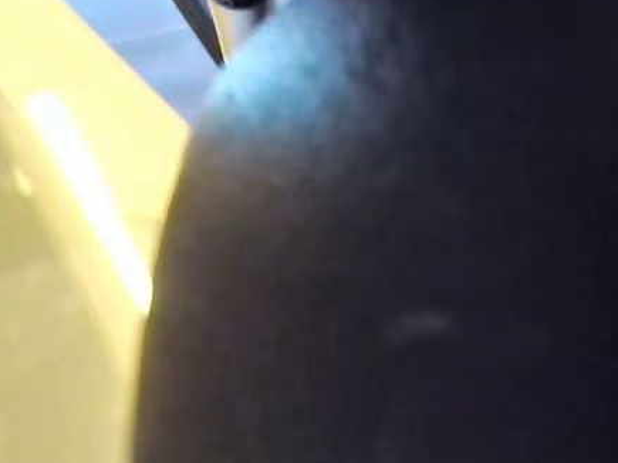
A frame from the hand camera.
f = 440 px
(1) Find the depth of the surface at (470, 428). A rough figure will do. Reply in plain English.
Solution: In this image, the depth of the surface at (470, 428) is roughly 4 centimetres.
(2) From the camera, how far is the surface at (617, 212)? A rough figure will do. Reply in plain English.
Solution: The z-distance from the camera to the surface at (617, 212) is 4 centimetres.
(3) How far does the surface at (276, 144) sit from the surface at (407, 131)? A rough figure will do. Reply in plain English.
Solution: The distance of the surface at (407, 131) from the surface at (276, 144) is about 2 centimetres.
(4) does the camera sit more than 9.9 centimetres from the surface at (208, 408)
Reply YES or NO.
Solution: NO
